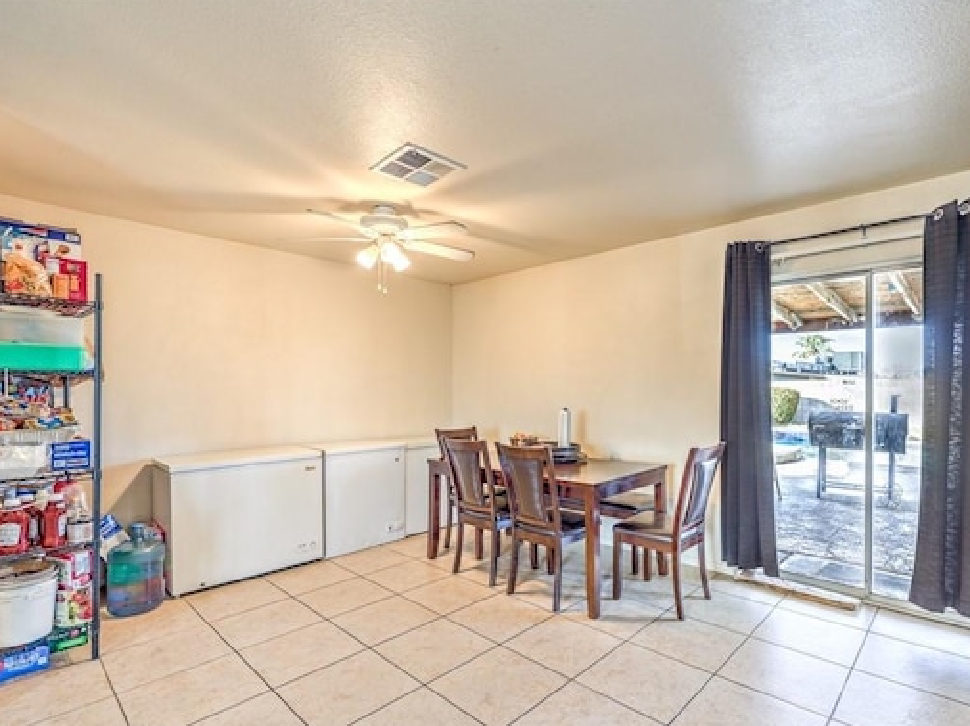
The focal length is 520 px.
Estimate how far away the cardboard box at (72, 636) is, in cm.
256.3
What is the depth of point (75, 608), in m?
2.55
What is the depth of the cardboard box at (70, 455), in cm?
245.9
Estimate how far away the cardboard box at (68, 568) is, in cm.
253.7
